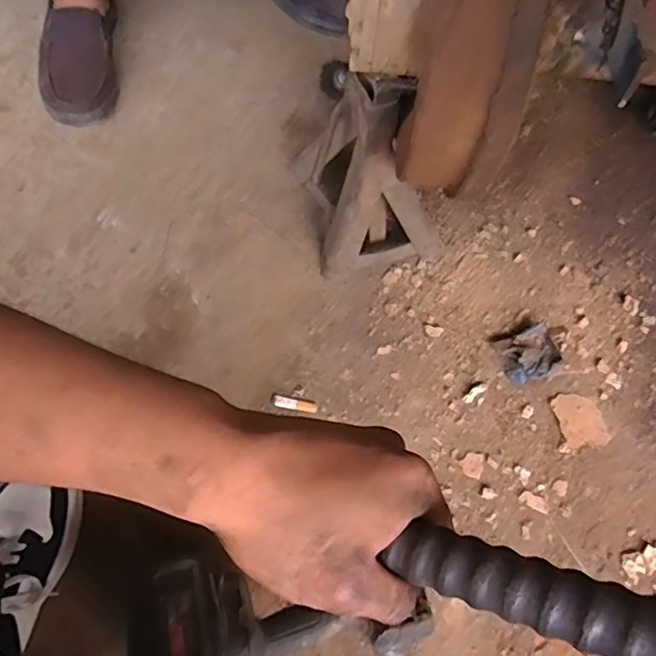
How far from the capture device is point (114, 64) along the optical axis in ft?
2.76

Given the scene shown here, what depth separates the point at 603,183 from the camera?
2.749ft

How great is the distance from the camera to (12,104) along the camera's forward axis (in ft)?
2.69

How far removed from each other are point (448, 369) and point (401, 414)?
0.08 metres

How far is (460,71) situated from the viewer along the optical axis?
16.50 inches

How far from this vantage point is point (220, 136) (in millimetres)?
832

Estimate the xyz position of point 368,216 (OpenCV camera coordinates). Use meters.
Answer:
(0.048, -0.131, 0.696)

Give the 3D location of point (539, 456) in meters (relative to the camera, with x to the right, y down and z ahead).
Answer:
(0.247, 0.149, 0.688)

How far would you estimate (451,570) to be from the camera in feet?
0.72

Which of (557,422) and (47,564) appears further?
(557,422)

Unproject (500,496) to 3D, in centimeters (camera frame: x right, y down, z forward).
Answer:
(19.5, 19.0, 66.6)

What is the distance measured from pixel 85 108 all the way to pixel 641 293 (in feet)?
2.54

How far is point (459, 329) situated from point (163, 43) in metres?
0.61

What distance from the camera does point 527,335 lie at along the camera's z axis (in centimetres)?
72.6

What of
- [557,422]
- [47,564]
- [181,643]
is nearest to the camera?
[181,643]

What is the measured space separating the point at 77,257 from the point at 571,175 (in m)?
0.68

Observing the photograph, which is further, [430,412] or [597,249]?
[597,249]

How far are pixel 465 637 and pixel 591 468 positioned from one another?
0.784ft

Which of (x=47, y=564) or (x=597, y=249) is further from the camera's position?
(x=597, y=249)

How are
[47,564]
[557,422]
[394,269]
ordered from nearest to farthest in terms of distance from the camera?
[47,564]
[557,422]
[394,269]

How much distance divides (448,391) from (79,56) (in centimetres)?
65.9

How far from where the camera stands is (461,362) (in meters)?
0.73

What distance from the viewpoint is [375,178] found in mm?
663
